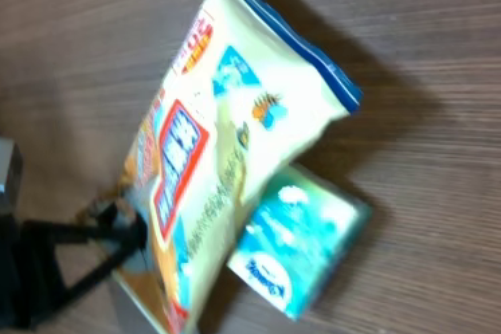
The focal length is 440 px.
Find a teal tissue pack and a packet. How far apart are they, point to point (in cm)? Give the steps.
Teal tissue pack: pixel (306, 221), depth ≈ 23.3 cm
Packet: pixel (255, 91), depth ≈ 22.9 cm
Gap across the image ≈ 7.4 cm
Depth gap = 23.3 - 22.9 = 0.4 cm
Distance = √(gap across the image² + depth gap²) = √(7.4² + 0.4²) = 7.4 cm
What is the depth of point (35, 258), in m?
0.272
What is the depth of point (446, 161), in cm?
21.5
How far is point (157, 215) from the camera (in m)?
0.293
